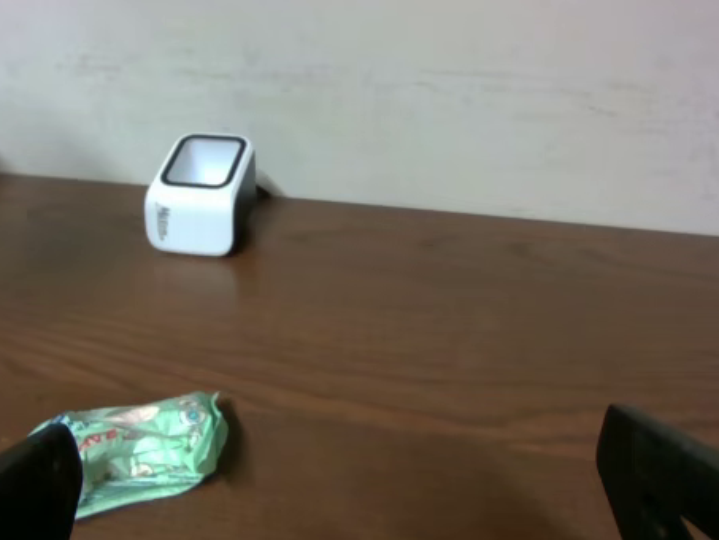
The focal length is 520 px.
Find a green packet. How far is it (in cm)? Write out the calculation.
Location: (149, 445)
Endpoints: (125, 407), (148, 499)
Span in the image = √((148 - 125)² + (499 - 407)²) = 95 px
True span ≈ 4.9 cm
Distance = focal length × true span / span in the image = 520 × 4.9 / 95 = 26.8 cm
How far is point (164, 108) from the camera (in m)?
0.613
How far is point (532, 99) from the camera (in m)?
0.536
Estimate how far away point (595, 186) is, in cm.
56.8
